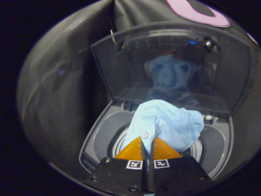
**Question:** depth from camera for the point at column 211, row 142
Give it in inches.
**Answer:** That's 4.9 in.

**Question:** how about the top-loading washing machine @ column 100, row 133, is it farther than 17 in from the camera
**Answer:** no

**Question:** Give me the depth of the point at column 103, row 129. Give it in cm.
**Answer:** Around 23.9 cm.

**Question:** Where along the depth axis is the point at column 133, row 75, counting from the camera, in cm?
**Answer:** Looks like 19.0 cm.

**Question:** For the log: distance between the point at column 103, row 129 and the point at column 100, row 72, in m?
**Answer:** Best guess: 0.183 m.

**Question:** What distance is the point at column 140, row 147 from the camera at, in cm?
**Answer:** The depth is 9.8 cm.

